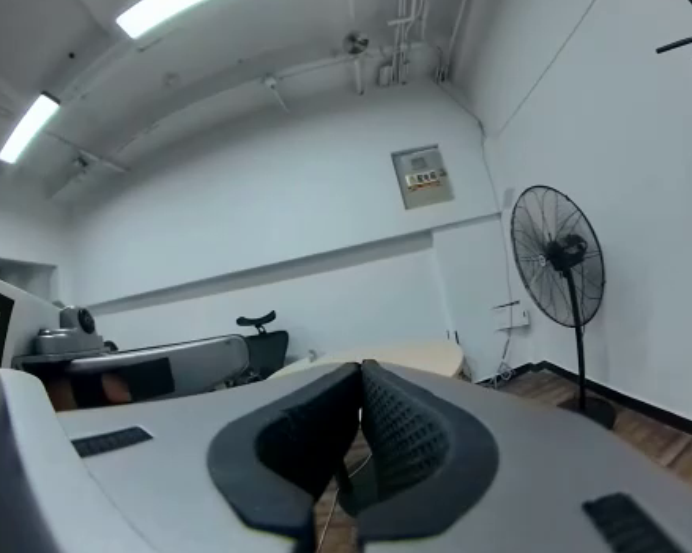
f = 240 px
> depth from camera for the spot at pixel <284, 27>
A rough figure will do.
1.56 m
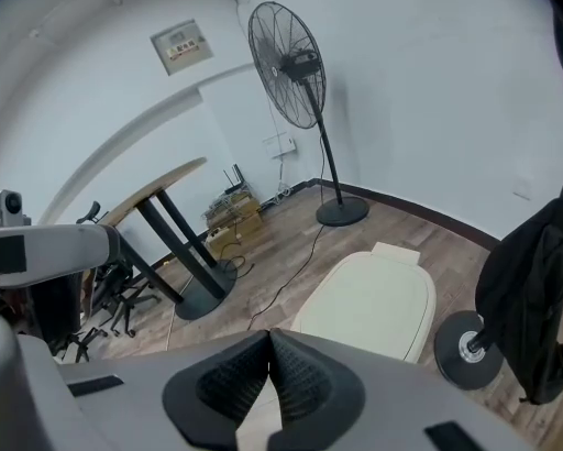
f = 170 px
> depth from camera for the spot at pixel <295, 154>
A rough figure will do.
2.02 m
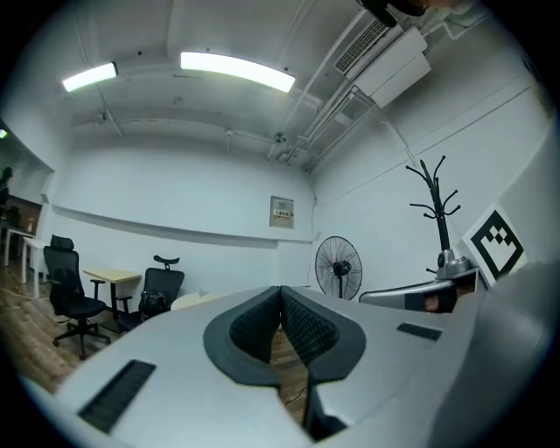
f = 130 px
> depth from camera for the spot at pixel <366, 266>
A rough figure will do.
1.61 m
